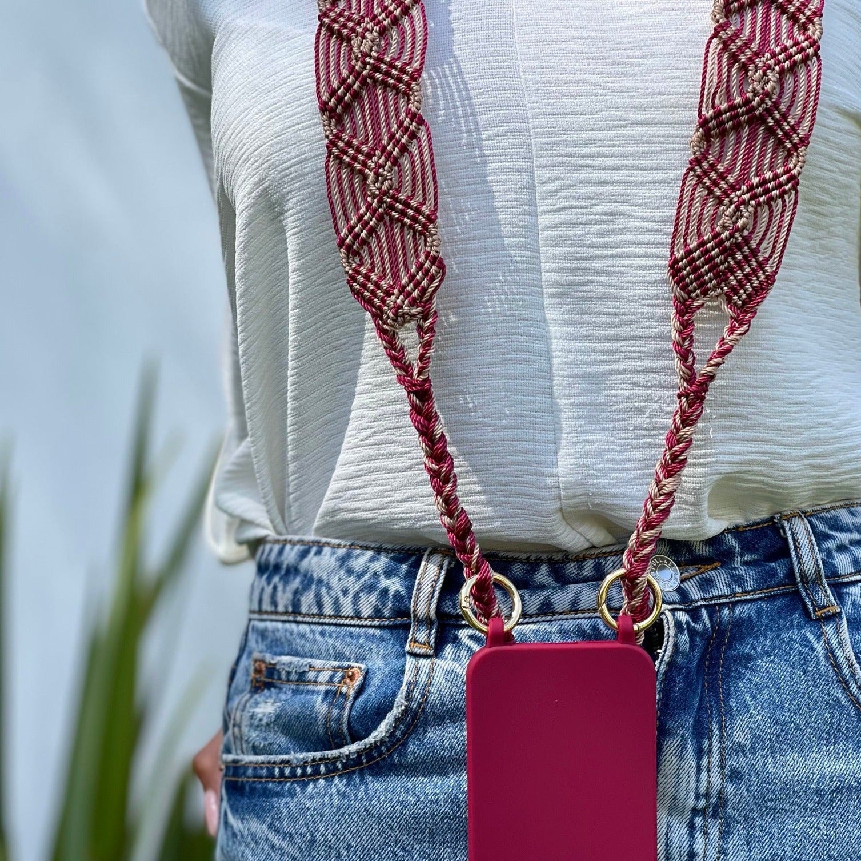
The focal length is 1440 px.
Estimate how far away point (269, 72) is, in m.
0.743
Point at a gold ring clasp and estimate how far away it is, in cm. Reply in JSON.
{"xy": [636, 624], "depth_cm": 66.2}
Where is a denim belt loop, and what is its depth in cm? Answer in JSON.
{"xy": [808, 567], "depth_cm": 68.4}
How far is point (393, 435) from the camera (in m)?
0.714
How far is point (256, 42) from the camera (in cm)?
75.8
